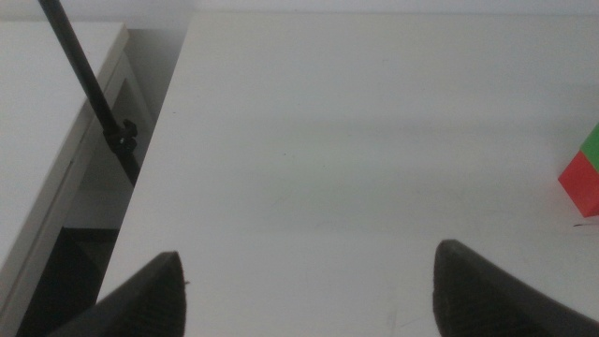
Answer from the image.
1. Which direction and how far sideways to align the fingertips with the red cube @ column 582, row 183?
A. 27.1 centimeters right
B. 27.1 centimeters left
A
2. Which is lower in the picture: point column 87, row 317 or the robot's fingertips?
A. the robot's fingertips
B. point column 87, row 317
B
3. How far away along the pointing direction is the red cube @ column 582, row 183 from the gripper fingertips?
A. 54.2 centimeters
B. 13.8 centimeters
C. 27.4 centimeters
C
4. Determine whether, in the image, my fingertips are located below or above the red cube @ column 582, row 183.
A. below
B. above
A
